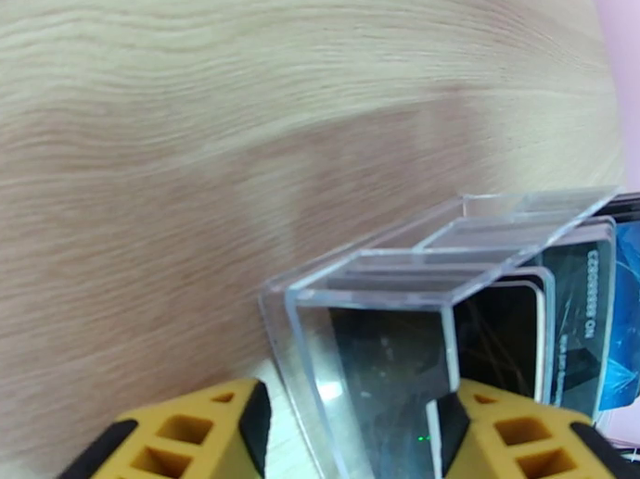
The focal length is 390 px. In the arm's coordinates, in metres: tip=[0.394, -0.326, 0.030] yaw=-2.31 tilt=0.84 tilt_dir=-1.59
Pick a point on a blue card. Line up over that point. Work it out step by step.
Blue card: at (629, 305)
Spot straight below the gripper: (313, 375)
Offset right in the image ≈ 0.087 m
Offset up in the image ≈ 0.013 m
Image right, in the arm's axes = (cos(yaw), sin(yaw)) = (cos(-2.31), sin(-2.31)) = (-0.674, -0.739)
Image up, in the arm's axes = (-sin(yaw), cos(yaw)) = (0.739, -0.674)
Move = offset right · image right + offset up · image up = 0.087 · (-0.674, -0.739) + 0.013 · (0.739, -0.674) = (-0.049, -0.073) m
New position = tip + move = (0.394, -0.326) + (-0.049, -0.073) = (0.345, -0.399) m
Distance to move = √((-0.049)² + (-0.073)²) = 0.088 m
Lined up before the move (within 0.02 m)? 0.088 ≥ 0.02, so no
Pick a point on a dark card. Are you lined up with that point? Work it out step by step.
Dark card: at (581, 323)
Spot straight below the gripper: (313, 375)
Offset right in the image ≈ 0.049 m
Offset up in the image ≈ 0.015 m
Image right, in the arm's axes = (cos(yaw), sin(yaw)) = (cos(-2.31), sin(-2.31)) = (-0.674, -0.739)
Image up, in the arm's axes = (-sin(yaw), cos(yaw)) = (0.739, -0.674)
Move = offset right · image right + offset up · image up = 0.049 · (-0.674, -0.739) + 0.015 · (0.739, -0.674) = (-0.022, -0.046) m
New position = tip + move = (0.394, -0.326) + (-0.022, -0.046) = (0.372, -0.372) m
Distance to move = √((-0.022)² + (-0.046)²) = 0.051 m
Lined up (within 0.02 m)? 0.051 ≥ 0.02, so no
